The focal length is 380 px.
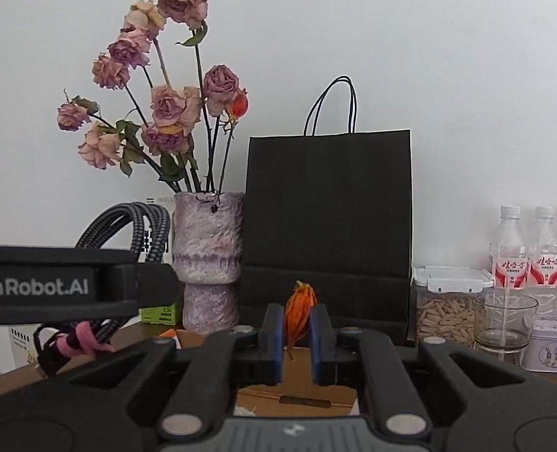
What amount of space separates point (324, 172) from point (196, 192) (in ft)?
0.667

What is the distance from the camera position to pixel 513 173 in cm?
52.5

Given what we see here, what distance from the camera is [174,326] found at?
25.90 inches

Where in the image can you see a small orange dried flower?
(299, 306)

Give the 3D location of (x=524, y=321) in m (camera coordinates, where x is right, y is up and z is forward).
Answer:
(0.326, -0.128, 0.419)

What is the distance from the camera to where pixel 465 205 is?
55.7 centimetres

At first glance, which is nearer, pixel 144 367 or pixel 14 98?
pixel 144 367

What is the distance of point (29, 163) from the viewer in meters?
0.940

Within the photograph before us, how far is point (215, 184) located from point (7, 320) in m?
0.585

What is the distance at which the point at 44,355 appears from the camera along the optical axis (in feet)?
0.529

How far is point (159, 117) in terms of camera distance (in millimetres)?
510

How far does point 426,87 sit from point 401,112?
6.1 centimetres

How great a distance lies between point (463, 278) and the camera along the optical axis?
0.469 meters

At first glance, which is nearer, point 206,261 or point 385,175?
point 385,175

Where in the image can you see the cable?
[138, 228]

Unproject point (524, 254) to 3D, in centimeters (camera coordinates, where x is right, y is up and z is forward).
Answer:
(37.0, -4.5, 48.7)

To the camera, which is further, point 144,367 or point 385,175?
point 385,175

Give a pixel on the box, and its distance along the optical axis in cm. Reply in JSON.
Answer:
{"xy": [295, 391], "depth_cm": 39.9}

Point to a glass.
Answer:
(505, 322)

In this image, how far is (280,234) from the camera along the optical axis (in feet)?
1.838

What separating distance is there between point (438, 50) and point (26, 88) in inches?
44.50
